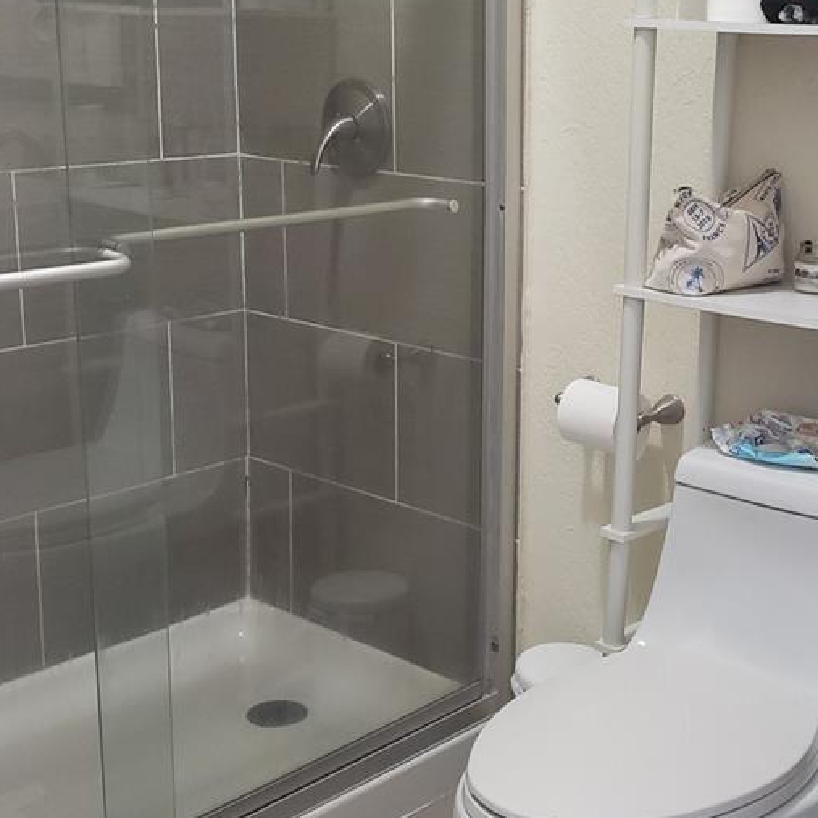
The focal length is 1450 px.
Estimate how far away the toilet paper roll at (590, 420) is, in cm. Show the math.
Endpoints: (585, 377), (585, 449)
Physical span ≈ 10.9 cm
Span in the image = 449 - 377 = 72 px
Depth = focal length × physical span / span in the image = 1450 × 10.9 / 72 = 219.5 cm
